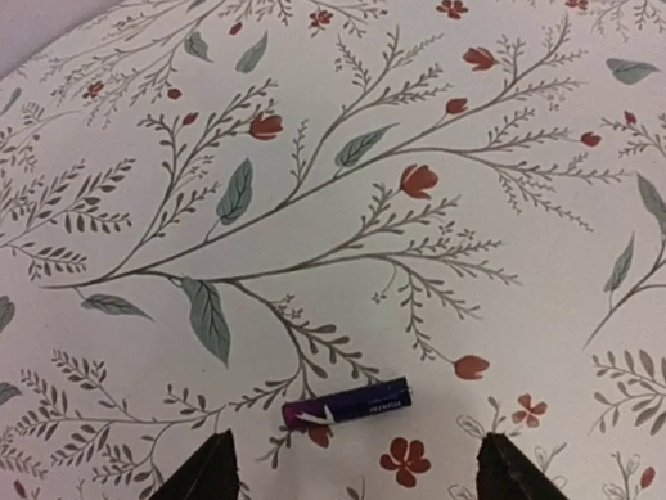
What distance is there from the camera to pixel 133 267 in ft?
0.591

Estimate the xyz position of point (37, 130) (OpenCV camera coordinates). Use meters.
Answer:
(-0.188, -0.073, 0.228)

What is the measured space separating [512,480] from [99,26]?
339mm

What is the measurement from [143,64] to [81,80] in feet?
0.166

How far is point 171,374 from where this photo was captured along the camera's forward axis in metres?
0.161

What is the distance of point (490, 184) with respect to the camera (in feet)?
0.538

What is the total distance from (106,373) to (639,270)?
8.70 inches

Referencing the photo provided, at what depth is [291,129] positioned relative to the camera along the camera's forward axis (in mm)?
190

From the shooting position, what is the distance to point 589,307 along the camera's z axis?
0.141m

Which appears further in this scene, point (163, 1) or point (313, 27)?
point (163, 1)

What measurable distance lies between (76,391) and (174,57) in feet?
0.599

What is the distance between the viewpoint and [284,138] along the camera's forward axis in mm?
188

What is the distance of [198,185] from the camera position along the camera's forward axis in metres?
0.188

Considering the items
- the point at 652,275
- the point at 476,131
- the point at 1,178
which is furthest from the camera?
the point at 1,178

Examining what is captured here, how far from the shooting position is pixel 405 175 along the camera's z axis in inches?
6.77

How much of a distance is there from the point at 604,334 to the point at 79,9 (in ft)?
1.236

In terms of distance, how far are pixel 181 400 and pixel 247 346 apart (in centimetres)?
3.5

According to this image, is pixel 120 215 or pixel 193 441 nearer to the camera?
pixel 193 441

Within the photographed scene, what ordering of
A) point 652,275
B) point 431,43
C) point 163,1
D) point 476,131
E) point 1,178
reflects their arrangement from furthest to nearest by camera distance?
point 163,1 → point 1,178 → point 431,43 → point 476,131 → point 652,275

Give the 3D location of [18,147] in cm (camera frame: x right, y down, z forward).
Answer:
(-20.3, -6.4, 22.8)

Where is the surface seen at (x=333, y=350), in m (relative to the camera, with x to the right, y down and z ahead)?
(0.000, 0.036, 0.154)

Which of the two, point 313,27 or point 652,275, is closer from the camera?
point 652,275

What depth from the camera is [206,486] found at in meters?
0.076
